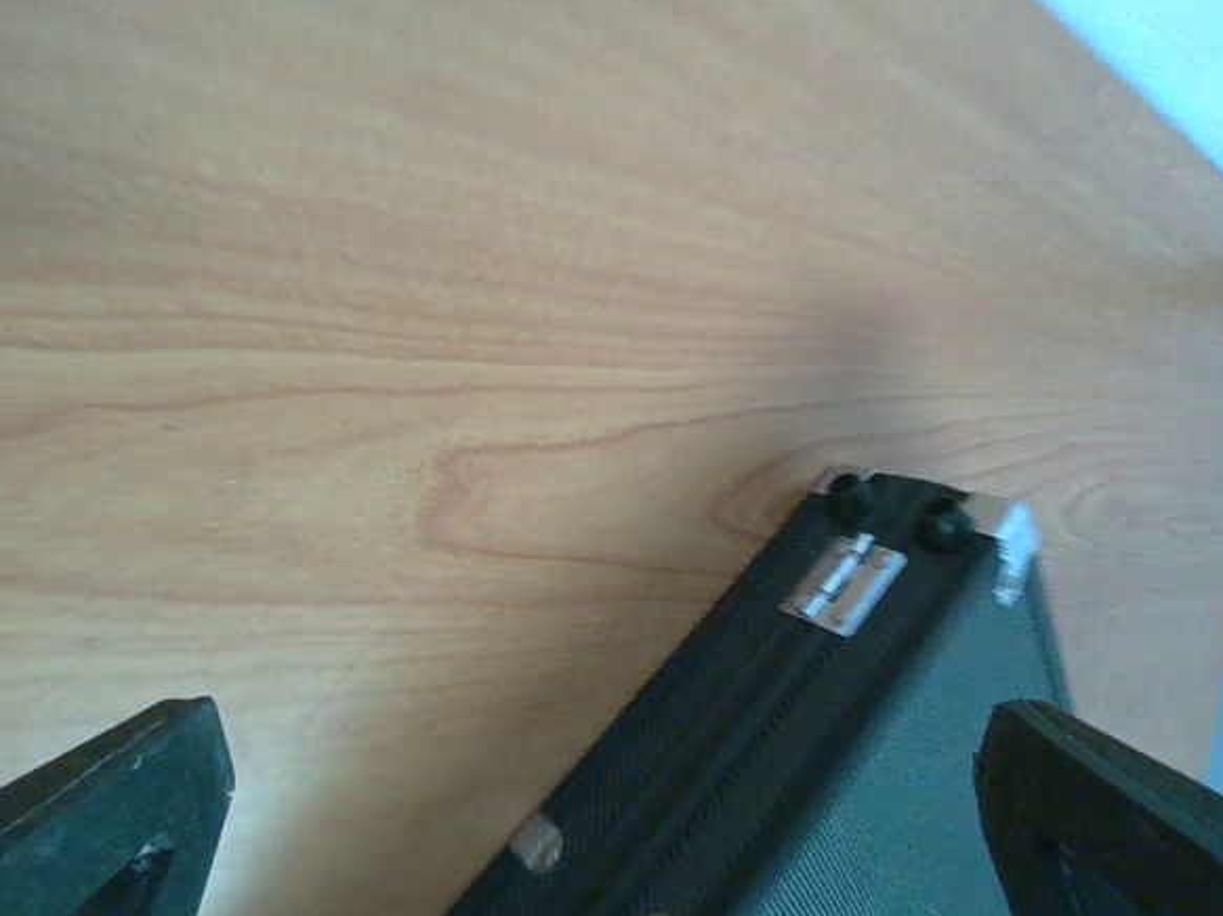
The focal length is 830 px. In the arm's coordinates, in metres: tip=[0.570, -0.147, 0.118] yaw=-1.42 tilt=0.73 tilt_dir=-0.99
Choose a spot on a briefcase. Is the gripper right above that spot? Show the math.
Briefcase: pixel (776, 801)
Going straight down, the gripper lands at: (305, 562)
Error right in the image ~ 0.083 m
Error up in the image ~ -0.059 m
Image right, in the arm's axes = (cos(yaw), sin(yaw)) = (cos(-1.42), sin(-1.42)) = (0.150, -0.989)
Image up, in the arm's axes = (-sin(yaw), cos(yaw)) = (0.989, 0.150)
Move = error right * image right + error up * image up = 0.083 * (0.150, -0.989) + (-0.059) * (0.989, 0.150) = (-0.046, -0.091) m
Goal = tip + move = (0.570, -0.147) + (-0.046, -0.091) = (0.524, -0.238) m
Distance to move = sqrt((-0.046)**2 + (-0.091)**2) = 0.102 m
Lined up (within 0.02 m)? 0.102 >= 0.02, so no
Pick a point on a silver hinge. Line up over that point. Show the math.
Silver hinge: pixel (854, 574)
Going straight down, the gripper lands at: (305, 562)
Error right in the image ~ 0.136 m
Error up in the image ~ -0.020 m
Image right, in the arm's axes = (cos(yaw), sin(yaw)) = (cos(-1.42), sin(-1.42)) = (0.150, -0.989)
Image up, in the arm's axes = (-sin(yaw), cos(yaw)) = (0.989, 0.150)
Move = error right * image right + error up * image up = 0.136 * (0.150, -0.989) + (-0.020) * (0.989, 0.150) = (0.001, -0.138) m
Goal = tip + move = (0.570, -0.147) + (0.001, -0.138) = (0.571, -0.285) m
Distance to move = sqrt(0.001**2 + (-0.138)**2) = 0.138 m
Lined up to begin with (within 0.02 m)? 0.138 >= 0.02, so no
